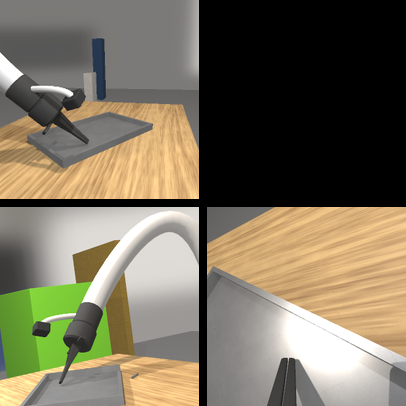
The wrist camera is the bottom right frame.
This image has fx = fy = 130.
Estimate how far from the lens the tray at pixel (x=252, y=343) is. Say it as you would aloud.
fifteen centimetres
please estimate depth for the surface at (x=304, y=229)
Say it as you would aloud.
eighteen centimetres
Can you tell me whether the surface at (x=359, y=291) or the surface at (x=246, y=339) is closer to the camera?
the surface at (x=359, y=291)
